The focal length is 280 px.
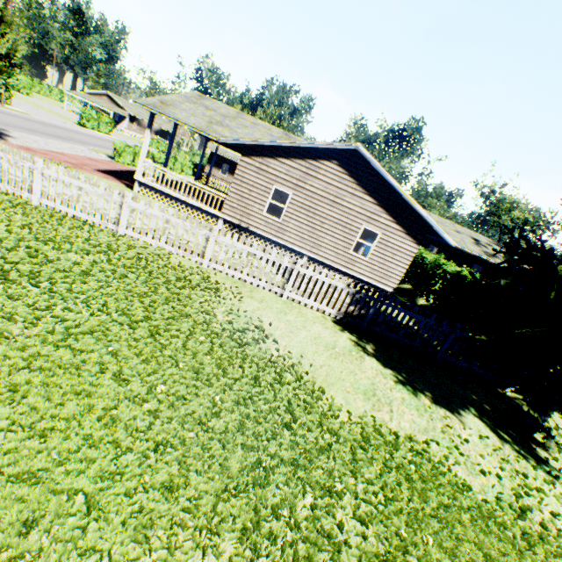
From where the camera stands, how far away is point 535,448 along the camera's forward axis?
600 centimetres

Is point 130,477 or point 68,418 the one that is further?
point 68,418

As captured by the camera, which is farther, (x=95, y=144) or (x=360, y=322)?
(x=95, y=144)

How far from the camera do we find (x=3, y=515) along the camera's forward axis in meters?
1.99

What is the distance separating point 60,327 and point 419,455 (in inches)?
218

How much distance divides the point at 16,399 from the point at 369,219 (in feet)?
46.8

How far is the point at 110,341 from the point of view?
394 cm

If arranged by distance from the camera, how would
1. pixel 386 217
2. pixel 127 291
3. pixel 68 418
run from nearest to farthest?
pixel 68 418
pixel 127 291
pixel 386 217

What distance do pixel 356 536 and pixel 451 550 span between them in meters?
1.20

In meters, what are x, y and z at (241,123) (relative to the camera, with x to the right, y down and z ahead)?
(-2.30, -9.27, 16.53)

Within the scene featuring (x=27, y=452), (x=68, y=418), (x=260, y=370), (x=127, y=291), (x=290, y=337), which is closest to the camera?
(x=27, y=452)

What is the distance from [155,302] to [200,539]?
3.82 metres

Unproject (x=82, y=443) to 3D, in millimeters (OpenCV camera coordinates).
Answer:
(-1859, 1515, 2627)

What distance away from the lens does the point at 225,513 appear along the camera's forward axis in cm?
258

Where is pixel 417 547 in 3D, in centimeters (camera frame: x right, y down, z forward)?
(149, 292, 308)

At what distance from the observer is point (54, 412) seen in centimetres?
279

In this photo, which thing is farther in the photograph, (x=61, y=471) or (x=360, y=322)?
(x=360, y=322)

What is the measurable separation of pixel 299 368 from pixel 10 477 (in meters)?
3.93

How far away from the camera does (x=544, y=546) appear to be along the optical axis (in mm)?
3734

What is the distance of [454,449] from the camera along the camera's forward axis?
16.2 feet

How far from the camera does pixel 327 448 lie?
3764 mm

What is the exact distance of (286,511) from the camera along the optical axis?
2865mm

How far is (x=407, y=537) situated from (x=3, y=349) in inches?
196
